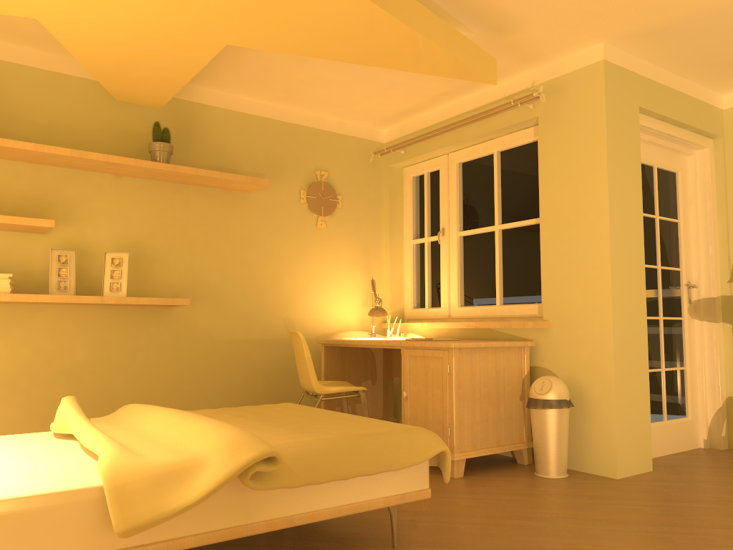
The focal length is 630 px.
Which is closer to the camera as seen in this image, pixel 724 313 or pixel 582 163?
pixel 582 163

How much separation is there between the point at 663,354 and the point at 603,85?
1754mm

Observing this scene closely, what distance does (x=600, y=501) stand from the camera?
9.61 ft

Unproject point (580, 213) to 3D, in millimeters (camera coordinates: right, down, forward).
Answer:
(1223, -354, 3633)

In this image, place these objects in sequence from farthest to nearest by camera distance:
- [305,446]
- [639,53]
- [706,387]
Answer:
1. [706,387]
2. [639,53]
3. [305,446]

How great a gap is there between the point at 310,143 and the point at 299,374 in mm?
1765

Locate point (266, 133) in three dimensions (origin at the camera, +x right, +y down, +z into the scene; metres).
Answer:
(-0.71, -1.01, 4.53)

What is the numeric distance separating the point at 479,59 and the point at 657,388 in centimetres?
233

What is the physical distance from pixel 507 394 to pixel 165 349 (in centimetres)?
212

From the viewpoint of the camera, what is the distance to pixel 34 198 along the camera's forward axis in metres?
3.62

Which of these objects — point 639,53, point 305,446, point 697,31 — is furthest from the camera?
point 639,53

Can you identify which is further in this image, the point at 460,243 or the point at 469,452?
the point at 460,243

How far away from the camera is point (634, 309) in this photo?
11.7 ft

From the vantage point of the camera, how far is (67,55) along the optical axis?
3.74 m

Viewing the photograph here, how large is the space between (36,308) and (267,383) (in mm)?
1540

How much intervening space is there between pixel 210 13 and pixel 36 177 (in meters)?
1.61

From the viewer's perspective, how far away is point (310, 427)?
7.85 ft

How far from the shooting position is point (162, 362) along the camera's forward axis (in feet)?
13.1

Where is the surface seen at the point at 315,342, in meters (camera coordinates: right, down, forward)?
(-0.37, 0.50, 4.65)

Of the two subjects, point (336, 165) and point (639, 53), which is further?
point (336, 165)

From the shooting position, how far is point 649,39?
3542 mm

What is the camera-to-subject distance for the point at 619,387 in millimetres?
3430

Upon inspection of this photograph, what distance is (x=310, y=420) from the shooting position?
101 inches
